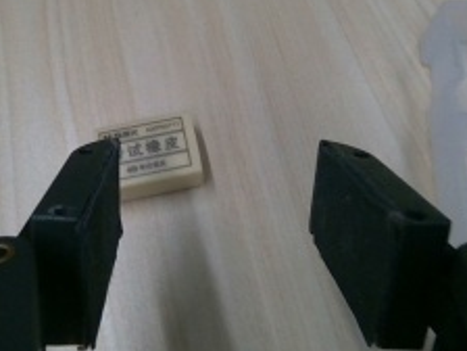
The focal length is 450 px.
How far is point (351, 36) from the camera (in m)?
0.168
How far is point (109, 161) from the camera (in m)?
0.090
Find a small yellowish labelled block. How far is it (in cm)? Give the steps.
Position in the image: (161, 168)
Endpoints: (144, 119), (159, 193)
Size in pixels = sqrt((159 - 144)^2 + (193 - 119)^2) = 76 px
Actual size ≈ 2.4 cm
Distance = focal length * actual size / size in pixels = 450 * 2.4 / 76 = 14.2 cm
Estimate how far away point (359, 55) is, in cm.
16.4
